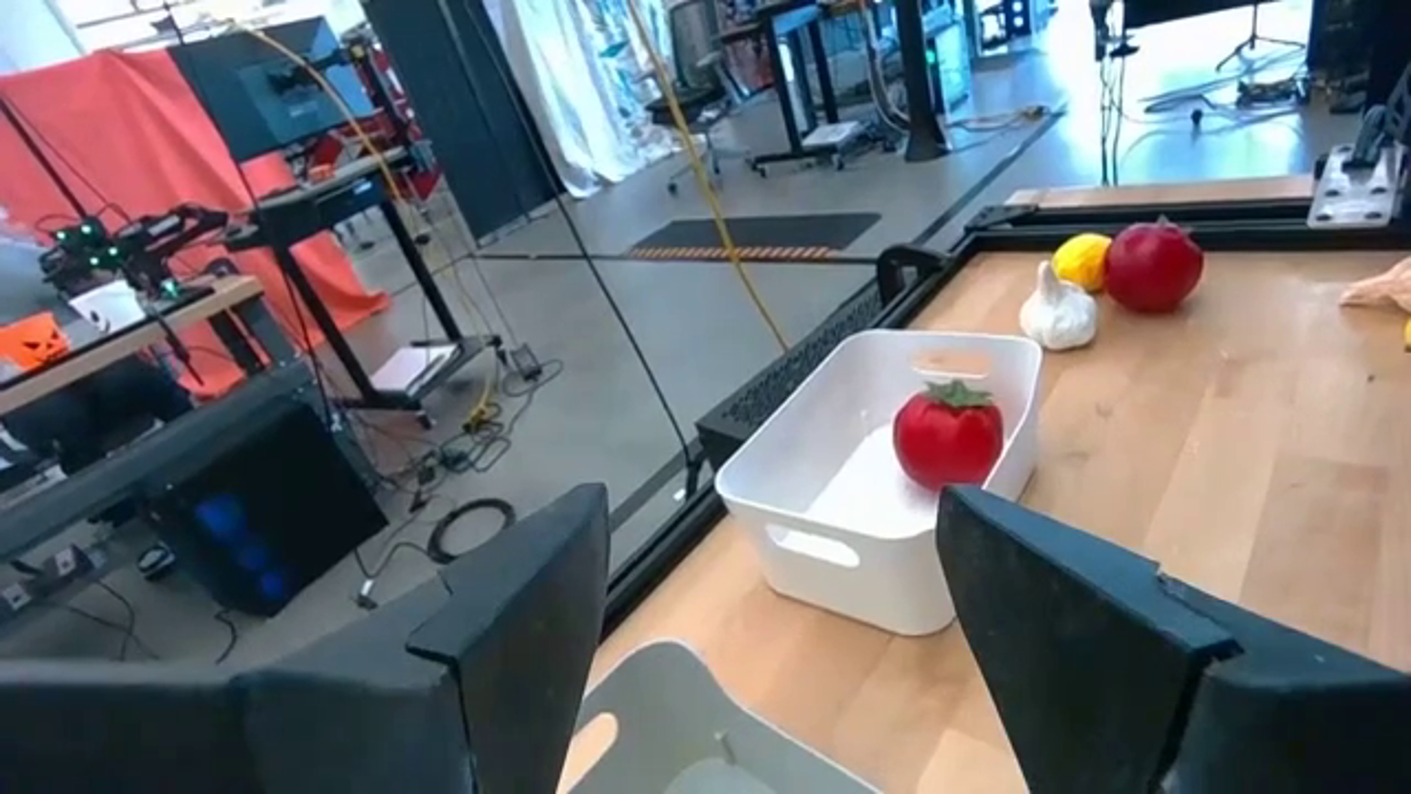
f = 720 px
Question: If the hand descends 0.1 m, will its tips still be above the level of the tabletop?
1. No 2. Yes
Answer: 2

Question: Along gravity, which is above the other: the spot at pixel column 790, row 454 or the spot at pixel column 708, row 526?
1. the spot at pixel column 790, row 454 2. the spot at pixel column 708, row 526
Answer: 1

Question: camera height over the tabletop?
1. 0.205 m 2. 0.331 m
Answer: 2

